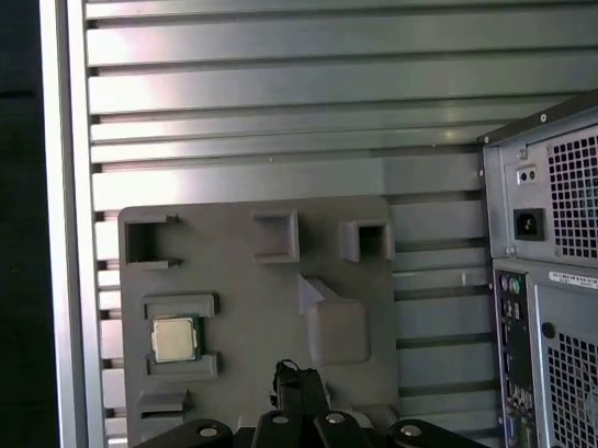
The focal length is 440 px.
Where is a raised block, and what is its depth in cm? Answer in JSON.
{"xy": [336, 331], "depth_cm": 20.9}
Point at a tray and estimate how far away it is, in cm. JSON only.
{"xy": [252, 309], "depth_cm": 34.7}
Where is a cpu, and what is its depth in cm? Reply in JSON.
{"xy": [173, 337], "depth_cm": 33.1}
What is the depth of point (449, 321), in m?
0.358
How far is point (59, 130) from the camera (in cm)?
35.1
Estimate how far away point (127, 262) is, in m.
0.306
